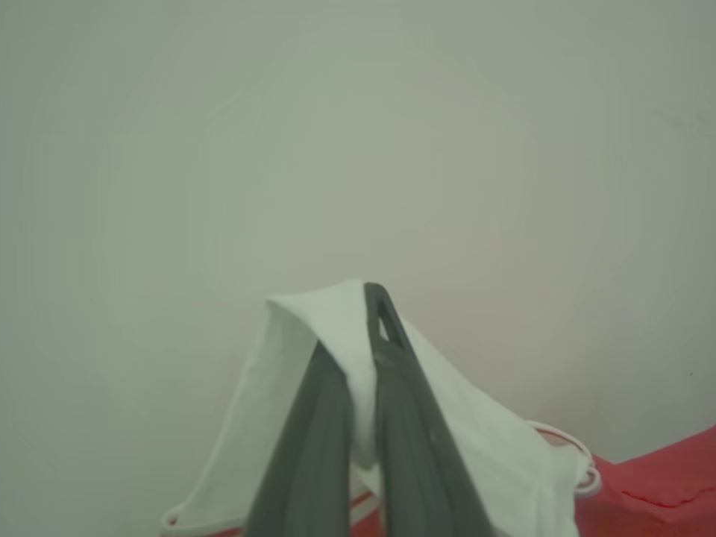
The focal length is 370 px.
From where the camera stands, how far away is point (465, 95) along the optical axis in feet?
0.912

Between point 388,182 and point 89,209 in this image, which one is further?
point 388,182

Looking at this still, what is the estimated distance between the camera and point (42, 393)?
205 millimetres

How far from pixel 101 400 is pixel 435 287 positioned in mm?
259

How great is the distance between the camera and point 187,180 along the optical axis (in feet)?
0.712

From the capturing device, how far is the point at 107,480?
22.7cm

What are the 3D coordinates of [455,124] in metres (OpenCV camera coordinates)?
(0.074, -0.110, 0.282)

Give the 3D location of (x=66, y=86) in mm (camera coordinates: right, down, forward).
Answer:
(-158, -99, 188)

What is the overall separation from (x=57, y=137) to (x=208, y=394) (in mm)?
179

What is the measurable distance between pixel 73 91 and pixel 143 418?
201 millimetres

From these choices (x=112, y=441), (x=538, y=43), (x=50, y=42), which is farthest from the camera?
(x=538, y=43)

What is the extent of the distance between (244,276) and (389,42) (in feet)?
0.607

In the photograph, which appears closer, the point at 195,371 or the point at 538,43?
the point at 195,371

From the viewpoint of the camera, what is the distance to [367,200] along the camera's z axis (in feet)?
0.865

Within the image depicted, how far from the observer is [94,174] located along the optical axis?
199 mm

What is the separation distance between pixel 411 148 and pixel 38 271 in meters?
0.252

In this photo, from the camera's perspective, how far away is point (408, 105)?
0.260m

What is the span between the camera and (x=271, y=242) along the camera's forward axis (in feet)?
0.793

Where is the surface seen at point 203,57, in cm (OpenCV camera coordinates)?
(-9.0, -12.3, 20.9)

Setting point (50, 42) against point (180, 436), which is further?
point (180, 436)

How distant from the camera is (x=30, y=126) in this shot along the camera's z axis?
0.185 meters

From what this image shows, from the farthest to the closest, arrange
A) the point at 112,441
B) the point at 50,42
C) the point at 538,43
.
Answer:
the point at 538,43 → the point at 112,441 → the point at 50,42

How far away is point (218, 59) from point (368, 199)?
12.6cm
